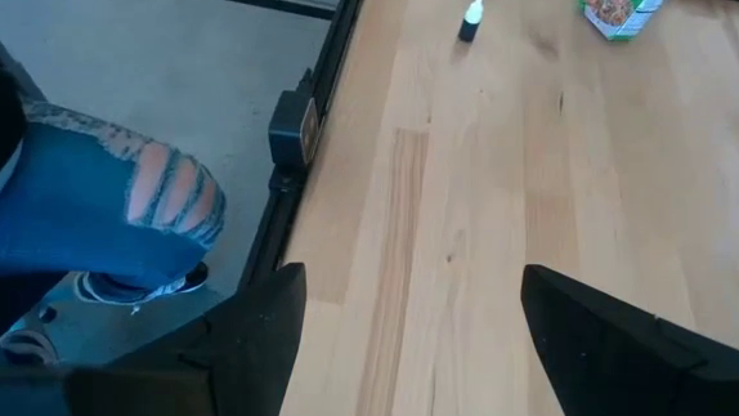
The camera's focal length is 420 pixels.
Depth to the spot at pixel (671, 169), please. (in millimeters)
Approximately 411 mm.
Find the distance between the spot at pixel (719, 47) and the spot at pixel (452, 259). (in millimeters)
Roughly 494 mm.
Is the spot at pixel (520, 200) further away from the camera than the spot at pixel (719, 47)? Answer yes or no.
no
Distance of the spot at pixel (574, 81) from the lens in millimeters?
It's roughly 463 mm from the lens.
